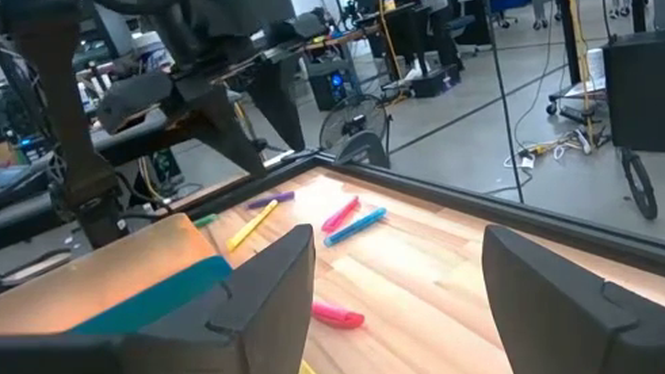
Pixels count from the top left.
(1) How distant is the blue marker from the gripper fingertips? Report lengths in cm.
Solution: Roughly 44.4 centimetres
